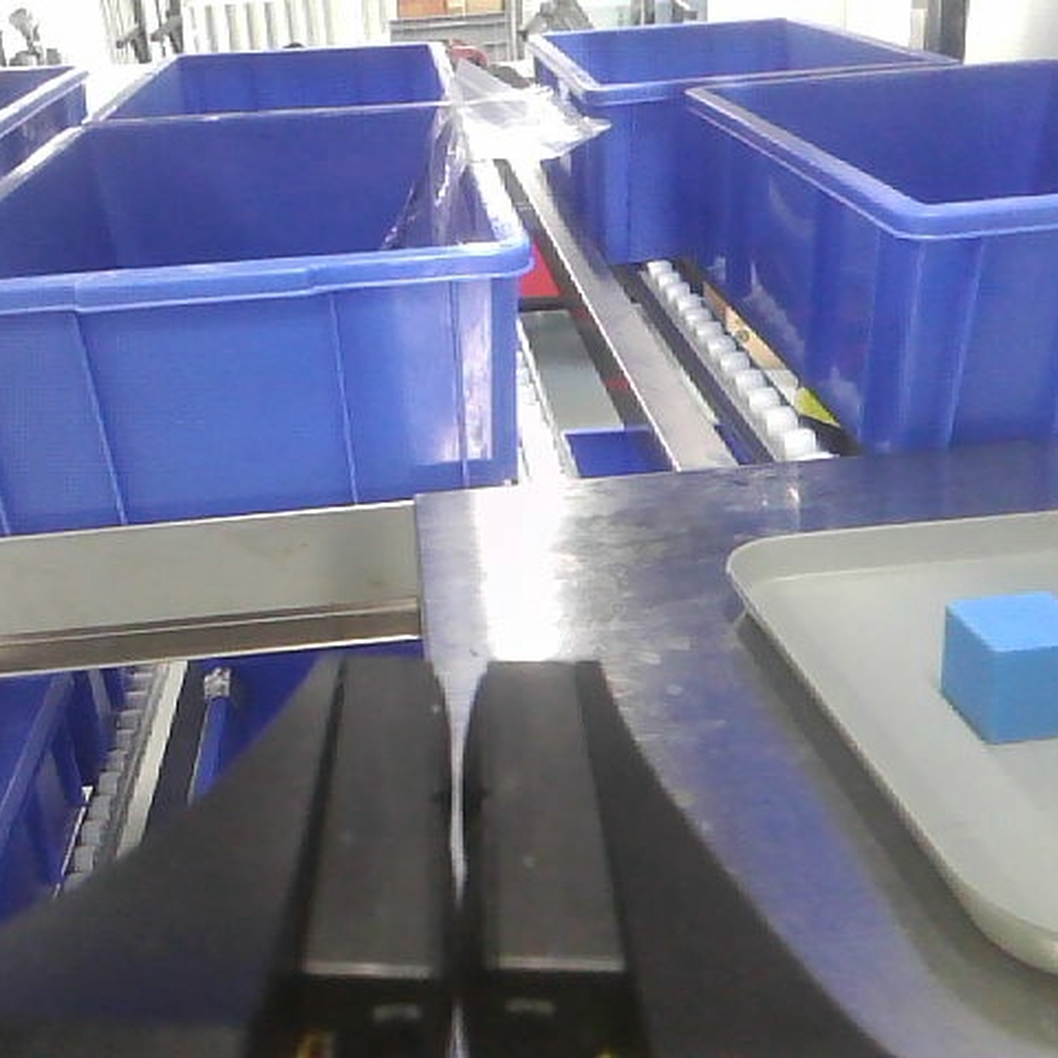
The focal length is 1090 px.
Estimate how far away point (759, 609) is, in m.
0.422
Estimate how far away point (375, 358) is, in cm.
59.9
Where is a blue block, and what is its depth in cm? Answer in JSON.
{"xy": [1021, 655], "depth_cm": 34.4}
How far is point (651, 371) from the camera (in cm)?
77.5
